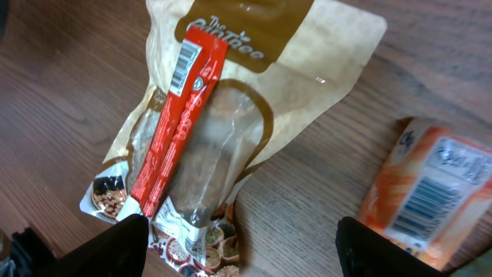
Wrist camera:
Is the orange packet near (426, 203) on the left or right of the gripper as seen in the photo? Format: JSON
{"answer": "right"}
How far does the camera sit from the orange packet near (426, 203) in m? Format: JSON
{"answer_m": 0.093}
